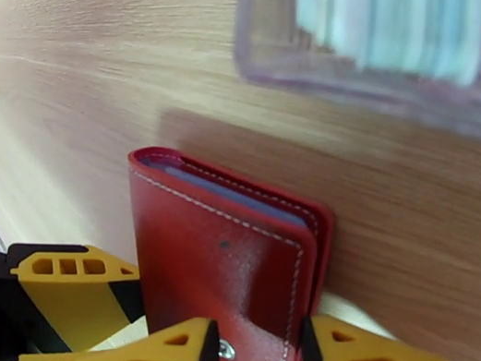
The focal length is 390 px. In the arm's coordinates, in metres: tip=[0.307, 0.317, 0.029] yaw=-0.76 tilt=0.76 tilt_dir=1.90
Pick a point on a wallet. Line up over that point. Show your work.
Wallet: pixel (234, 250)
Spot straight below the gripper: (274, 324)
Error right in the image ≈ -0.012 m
Error up in the image ≈ 0.019 m
Image right, in the arm's axes = (cos(yaw), sin(yaw)) = (cos(-0.76), sin(-0.76)) = (0.725, -0.689)
Image up, in the arm's axes = (-sin(yaw), cos(yaw)) = (0.689, 0.725)
Move = error right · image right + error up · image up = -0.012 · (0.725, -0.689) + 0.019 · (0.689, 0.725) = (0.004, 0.022) m
Target = tip + move = (0.307, 0.317) + (0.004, 0.022) = (0.311, 0.339) m
Distance to move = √(0.004² + 0.022²) = 0.022 m
Lined up before moving (within 0.02 m)? 0.022 ≥ 0.02, so no
